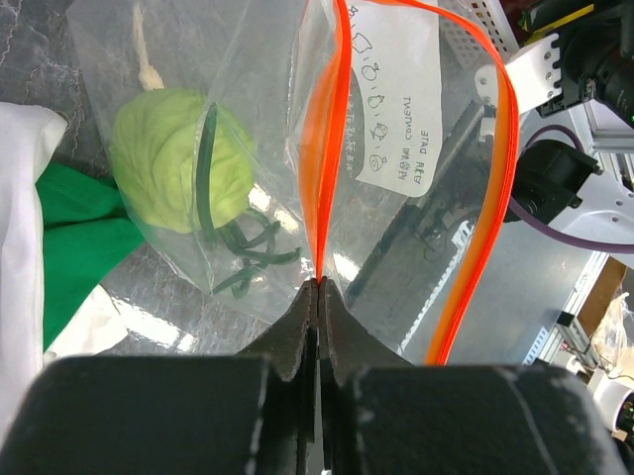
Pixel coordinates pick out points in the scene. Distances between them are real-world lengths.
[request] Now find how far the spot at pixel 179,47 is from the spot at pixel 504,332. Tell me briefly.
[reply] Approximately 654 mm.
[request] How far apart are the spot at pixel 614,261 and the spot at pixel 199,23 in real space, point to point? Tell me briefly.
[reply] Looks like 1264 mm.
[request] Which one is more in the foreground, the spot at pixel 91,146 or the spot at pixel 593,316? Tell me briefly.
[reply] The spot at pixel 91,146 is the nearer one.
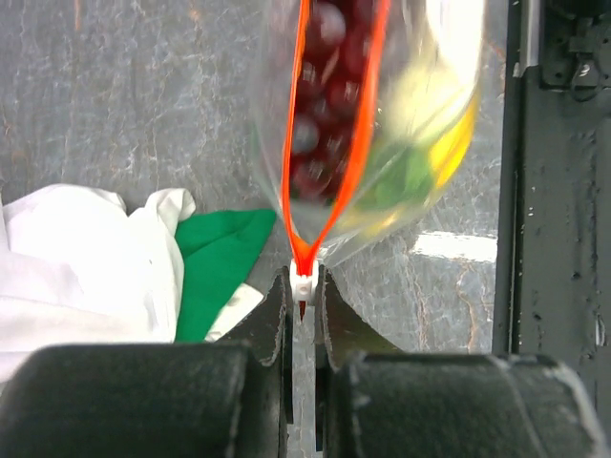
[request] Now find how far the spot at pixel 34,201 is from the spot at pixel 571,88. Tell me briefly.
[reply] Approximately 581 mm.
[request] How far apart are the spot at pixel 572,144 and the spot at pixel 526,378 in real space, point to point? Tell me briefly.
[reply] Looks like 407 mm.
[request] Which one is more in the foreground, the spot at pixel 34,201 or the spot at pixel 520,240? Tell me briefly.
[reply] The spot at pixel 520,240 is the nearer one.
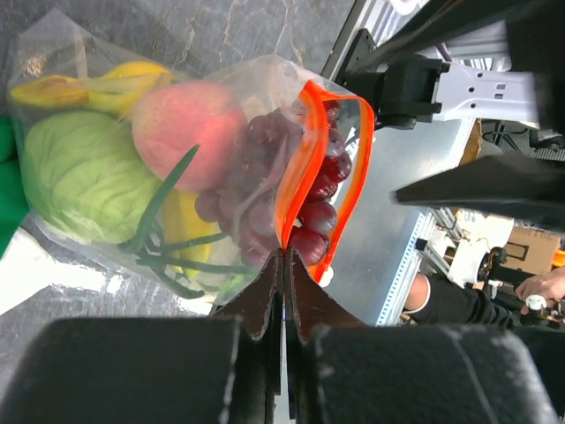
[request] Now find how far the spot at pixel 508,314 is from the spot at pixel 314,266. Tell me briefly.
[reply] Approximately 1053 mm.
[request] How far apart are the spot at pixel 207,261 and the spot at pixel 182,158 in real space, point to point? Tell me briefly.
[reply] Looks like 63 mm.
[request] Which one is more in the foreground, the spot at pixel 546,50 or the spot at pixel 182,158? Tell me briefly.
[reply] The spot at pixel 546,50 is the nearer one.
